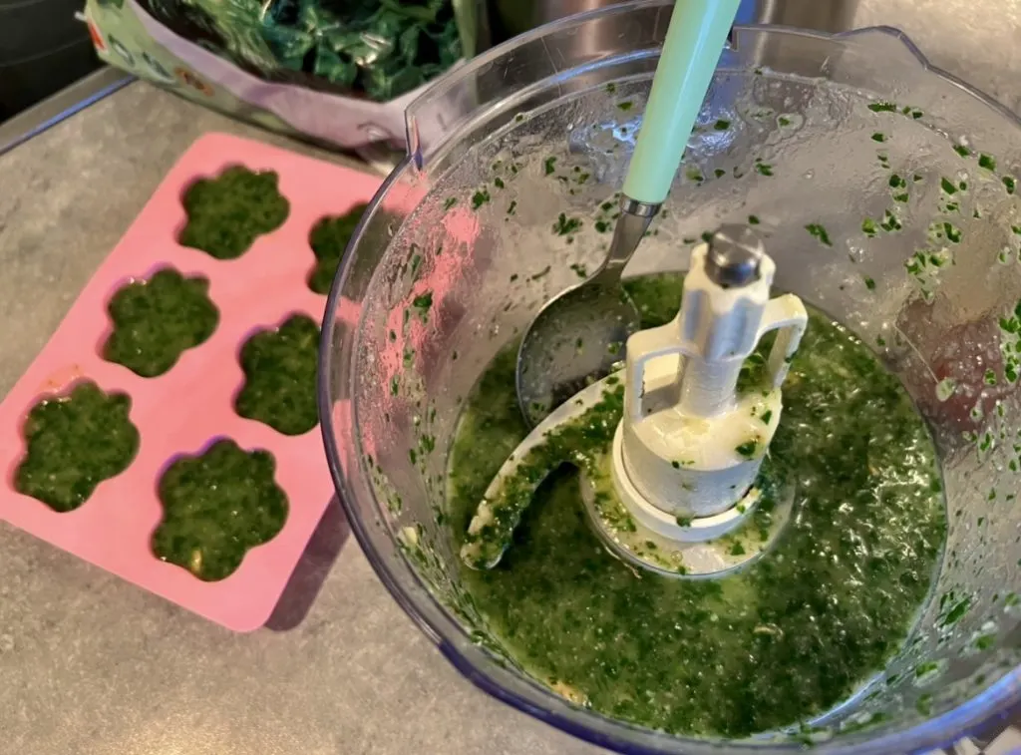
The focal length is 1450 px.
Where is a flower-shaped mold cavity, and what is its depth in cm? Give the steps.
Pixel: (217, 509)
Edges: (171, 563), (267, 453)
Size in pixels = sqrt((267 - 171)**2 + (563 - 453)**2) = 146 px
True size ~ 5.3 cm
Distance = focal length * true size / size in pixels = 1450 * 5.3 / 146 = 52.6 cm
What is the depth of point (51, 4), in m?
0.644
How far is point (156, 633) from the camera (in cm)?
51.9
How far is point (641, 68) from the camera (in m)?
0.484
